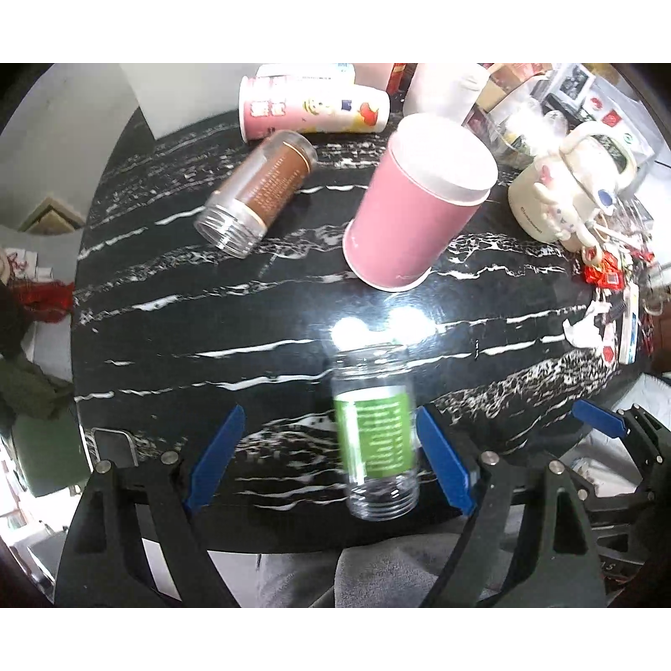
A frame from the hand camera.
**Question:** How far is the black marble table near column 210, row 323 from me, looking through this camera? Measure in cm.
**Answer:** 21.6

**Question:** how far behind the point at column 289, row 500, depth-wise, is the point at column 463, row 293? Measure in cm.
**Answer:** 3.4

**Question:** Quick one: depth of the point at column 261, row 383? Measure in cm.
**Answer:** 21.2

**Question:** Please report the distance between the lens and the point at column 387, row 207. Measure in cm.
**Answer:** 13.7

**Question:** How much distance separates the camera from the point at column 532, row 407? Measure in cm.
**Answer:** 22.3

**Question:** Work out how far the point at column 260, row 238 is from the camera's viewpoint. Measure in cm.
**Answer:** 20.7

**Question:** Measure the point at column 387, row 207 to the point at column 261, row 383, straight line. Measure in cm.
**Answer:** 16.8

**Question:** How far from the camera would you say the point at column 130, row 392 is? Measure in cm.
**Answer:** 20.1

